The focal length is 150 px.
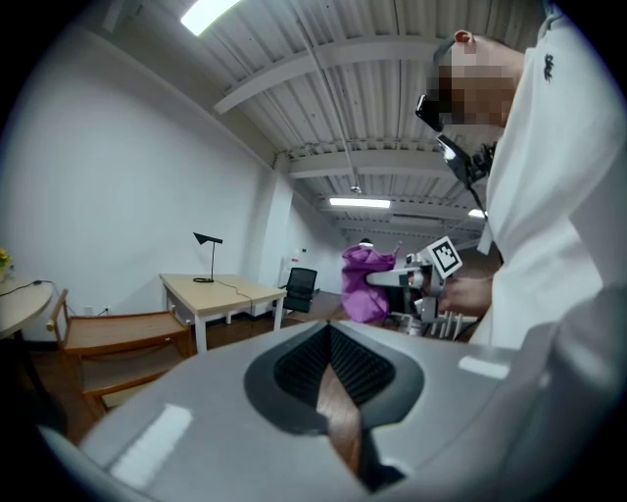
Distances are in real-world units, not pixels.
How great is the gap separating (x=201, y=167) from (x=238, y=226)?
93.4 cm

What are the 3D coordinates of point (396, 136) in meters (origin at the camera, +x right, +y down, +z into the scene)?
(1.238, -1.736, 1.822)

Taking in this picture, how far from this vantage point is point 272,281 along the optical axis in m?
2.452

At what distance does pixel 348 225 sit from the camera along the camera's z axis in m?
5.104

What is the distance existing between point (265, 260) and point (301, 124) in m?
2.185

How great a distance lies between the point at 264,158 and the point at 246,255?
5.320 ft

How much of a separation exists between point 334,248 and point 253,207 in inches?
137.25

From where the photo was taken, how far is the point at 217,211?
64.59 inches

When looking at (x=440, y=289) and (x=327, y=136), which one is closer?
(x=440, y=289)

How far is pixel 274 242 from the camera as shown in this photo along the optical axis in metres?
2.455

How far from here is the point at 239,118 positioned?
4.949 ft

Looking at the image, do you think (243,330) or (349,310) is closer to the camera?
(349,310)

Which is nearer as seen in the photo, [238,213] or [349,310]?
[349,310]

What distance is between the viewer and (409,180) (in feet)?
9.067

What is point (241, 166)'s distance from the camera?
185.8cm

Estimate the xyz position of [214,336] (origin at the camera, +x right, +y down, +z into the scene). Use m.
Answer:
(-1.259, 1.093, 1.428)

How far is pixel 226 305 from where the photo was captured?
0.861 metres

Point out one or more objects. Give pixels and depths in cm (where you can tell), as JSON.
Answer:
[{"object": "shelf", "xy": [119, 332]}, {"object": "cloth", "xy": [360, 285], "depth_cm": 25.7}]
